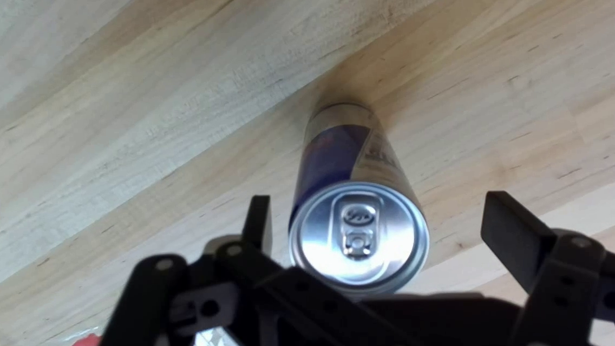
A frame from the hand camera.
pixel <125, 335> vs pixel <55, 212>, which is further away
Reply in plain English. Between pixel <125, 335> and pixel <55, 212>, the object deeper in the scene is pixel <55, 212>.
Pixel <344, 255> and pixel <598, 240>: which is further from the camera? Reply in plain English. Ranking pixel <344, 255> and pixel <598, 240> by depth, the farther comes out as pixel <598, 240>.
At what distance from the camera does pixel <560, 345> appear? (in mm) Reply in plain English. Pixel <560, 345> lies at roughly 74 mm from the camera.
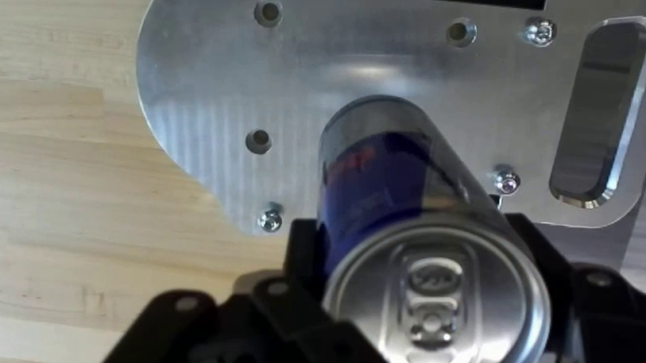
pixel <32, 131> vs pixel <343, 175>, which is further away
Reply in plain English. Between pixel <32, 131> and pixel <343, 175>, the object deeper in the scene is pixel <32, 131>.
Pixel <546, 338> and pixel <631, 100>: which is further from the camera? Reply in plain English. Ranking pixel <546, 338> and pixel <631, 100> by depth, the farther comes out as pixel <631, 100>.
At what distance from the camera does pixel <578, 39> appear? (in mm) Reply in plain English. Pixel <578, 39> lies at roughly 302 mm from the camera.
